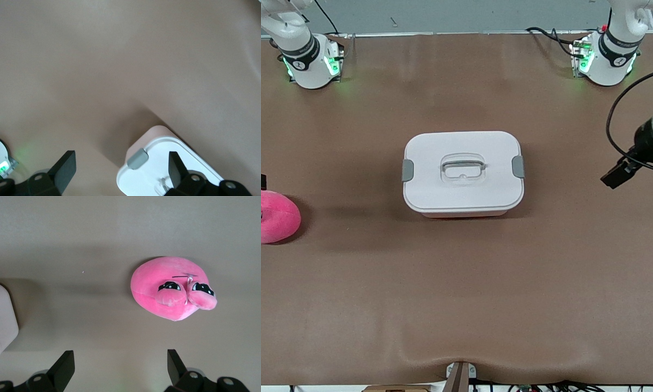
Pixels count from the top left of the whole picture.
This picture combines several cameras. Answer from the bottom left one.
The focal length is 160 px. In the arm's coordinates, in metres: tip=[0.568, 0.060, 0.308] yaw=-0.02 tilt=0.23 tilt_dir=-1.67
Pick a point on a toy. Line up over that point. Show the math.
Toy: pixel (170, 291)
Spot straight below the gripper: (128, 279)
Offset right in the image ≈ 0.080 m
Offset up in the image ≈ 0.023 m (measured parallel to the ground, though from here the point appears below the landing spot)
Image right, in the arm's axes = (cos(yaw), sin(yaw)) = (cos(-0.02), sin(-0.02)) = (1.000, -0.020)
Image up, in the arm's axes = (-sin(yaw), cos(yaw)) = (0.020, 1.000)
Move = offset right × image right + offset up × image up = 0.080 × (1.000, -0.020) + 0.023 × (0.020, 1.000) = (0.080, 0.021) m
Target = tip + move = (0.568, 0.060) + (0.080, 0.021) = (0.648, 0.081) m
Distance to move = √(0.080² + 0.021²) = 0.083 m
Lined up already (within 0.02 m)? 0.083 ≥ 0.02, so no
